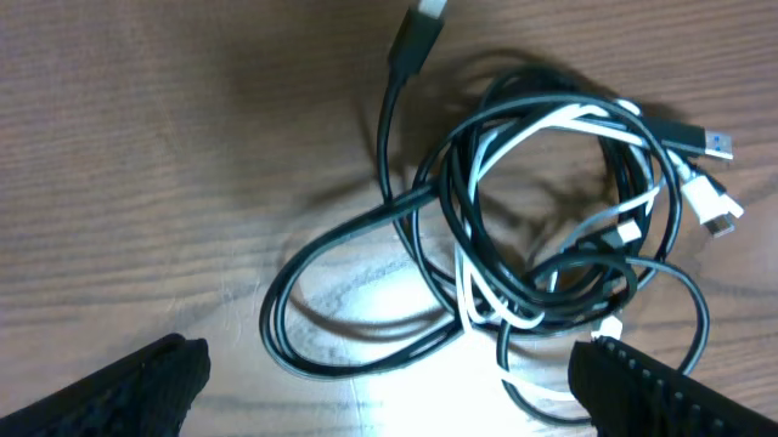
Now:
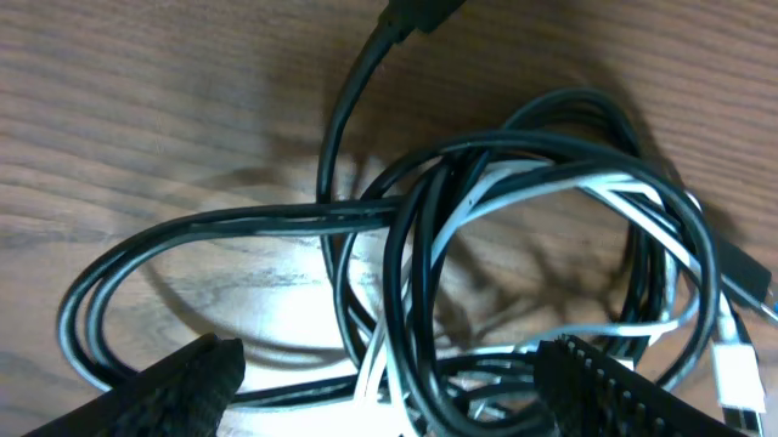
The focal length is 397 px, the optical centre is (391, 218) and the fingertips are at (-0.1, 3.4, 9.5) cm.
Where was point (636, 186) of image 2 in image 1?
[585, 109]
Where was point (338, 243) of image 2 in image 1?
[407, 224]
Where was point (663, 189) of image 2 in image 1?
[604, 105]
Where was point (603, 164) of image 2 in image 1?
[554, 105]
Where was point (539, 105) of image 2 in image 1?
[495, 87]
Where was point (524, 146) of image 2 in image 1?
[496, 114]
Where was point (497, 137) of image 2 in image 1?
[478, 116]
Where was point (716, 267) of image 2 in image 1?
[655, 136]
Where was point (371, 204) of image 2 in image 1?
[420, 188]
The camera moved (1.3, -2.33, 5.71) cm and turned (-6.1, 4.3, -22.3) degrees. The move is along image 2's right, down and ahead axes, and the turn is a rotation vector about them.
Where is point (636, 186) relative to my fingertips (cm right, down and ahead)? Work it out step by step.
Match in image 1: (585, 109)
Lens distortion: small
With the camera's turn undone = (585, 109) rotated by (6.1, -4.3, 22.3) degrees = (588, 145)
Parallax in x = 588 − 636 = -48 px
Pixels from centre = 588 − 391 = 197 px
Depth = (focal length × move right − pixels from centre × move ahead) / parallax = (397 × 1.3 − 197 × 5.71) / (-48) = (516.1 − 1124.87) / (-48) = -608.77 / (-48) = 12.7 cm
Right of the camera = (x − centre x) × depth / focal length = (636 − 391) × 12.7 / 397 = 7.8 cm
Down from the camera = (y − centre y) × depth / focal length = (186 − 218) × 12.7 / 397 = -1.0 cm
From the fingertips = (right, down, depth) − fingertips = (7.8, -1.0, 12.7) − (-0.1, 3.4, 9.5) = (7.9, -4.4, 3.2) cm
Between the fingers? no
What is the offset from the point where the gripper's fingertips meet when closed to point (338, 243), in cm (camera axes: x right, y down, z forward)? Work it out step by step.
Match in image 1: (407, 224)
Lens distortion: small
With the camera's turn undone = (407, 224) rotated by (6.1, -4.3, 22.3) degrees = (383, 183)
Parallax in y = 183 − 243 = -60 px
Pixels from centre = 183 − 218 = -35 px
Depth = (focal length × move down − pixels from centre × move ahead) / parallax = (397 × (-2.33) − (-35) × 5.71) / (-60) = (-925.01 − (-199.85)) / (-60) = -725.16 / (-60) = 12.1 cm
Right of the camera = (x − centre x) × depth / focal length = (338 − 391) × 12.1 / 397 = -1.6 cm
Down from the camera = (y − centre y) × depth / focal length = (243 − 218) × 12.1 / 397 = 0.8 cm
From the fingertips = (right, down, depth) − fingertips = (-1.6, 0.8, 12.1) − (-0.1, 3.4, 9.5) = (-1.5, -2.6, 2.6) cm
Between the fingers? no
